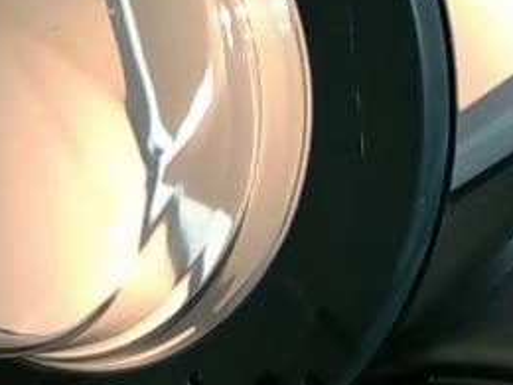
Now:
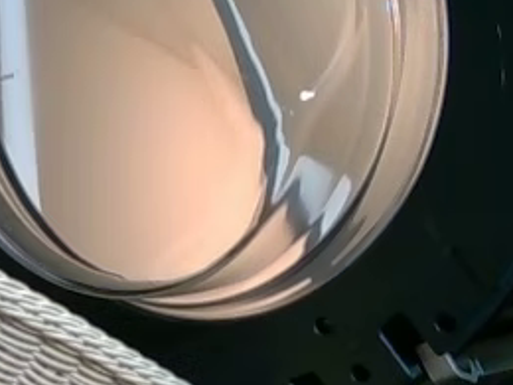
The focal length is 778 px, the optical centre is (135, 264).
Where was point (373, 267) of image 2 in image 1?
[244, 324]
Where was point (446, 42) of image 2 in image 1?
[310, 106]
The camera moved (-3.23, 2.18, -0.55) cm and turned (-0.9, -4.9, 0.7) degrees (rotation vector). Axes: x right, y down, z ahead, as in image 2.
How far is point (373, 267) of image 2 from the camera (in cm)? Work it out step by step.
In image 1: (244, 324)
Lens distortion: small
With the camera's turn undone = (244, 324) rotated by (0.9, 4.9, -0.7) degrees = (313, 311)
Shift in x = 313 - 373 = -60 px
Pixels from centre = 313 - 135 = 178 px
Depth = (focal length · move right - pixels from centre · move ahead) / shift = (778 · (-3.23) - 178 · (-0.55)) / (-60) = (-2512.94 - (-97.9)) / (-60) = -2415.04 / (-60) = 40.3 cm
